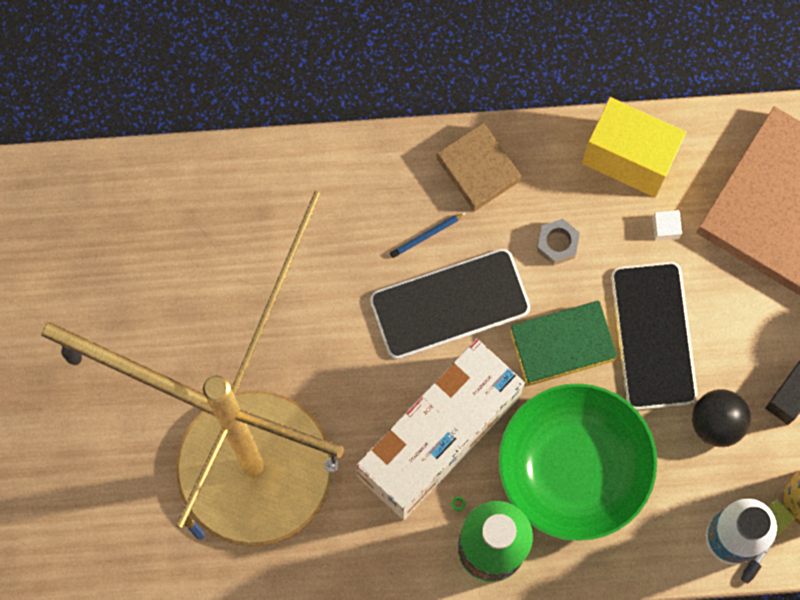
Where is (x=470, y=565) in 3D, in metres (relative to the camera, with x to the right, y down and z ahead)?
(0.066, 0.248, 2.105)

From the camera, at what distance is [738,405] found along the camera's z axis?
2.164 m

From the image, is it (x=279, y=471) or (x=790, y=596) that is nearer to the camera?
(x=279, y=471)

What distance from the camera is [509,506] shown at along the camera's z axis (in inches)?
81.53

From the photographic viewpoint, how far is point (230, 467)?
2188 mm

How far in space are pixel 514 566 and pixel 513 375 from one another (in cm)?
18.4

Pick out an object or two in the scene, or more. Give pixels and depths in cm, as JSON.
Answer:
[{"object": "phone", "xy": [654, 336], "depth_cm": 222.1}]

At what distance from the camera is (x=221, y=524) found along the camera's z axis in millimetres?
2177

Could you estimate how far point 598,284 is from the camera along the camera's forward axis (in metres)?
2.240

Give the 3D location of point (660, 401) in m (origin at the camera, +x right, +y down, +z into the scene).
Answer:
(0.255, 0.099, 2.208)

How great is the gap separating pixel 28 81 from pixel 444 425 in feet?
4.279

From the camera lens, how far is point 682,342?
2.220 meters

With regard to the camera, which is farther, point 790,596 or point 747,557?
point 790,596

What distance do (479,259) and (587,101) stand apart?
3.335 feet

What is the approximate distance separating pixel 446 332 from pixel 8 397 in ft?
1.428

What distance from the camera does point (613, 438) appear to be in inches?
86.67

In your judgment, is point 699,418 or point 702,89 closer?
point 699,418

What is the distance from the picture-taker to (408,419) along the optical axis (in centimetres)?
211.9
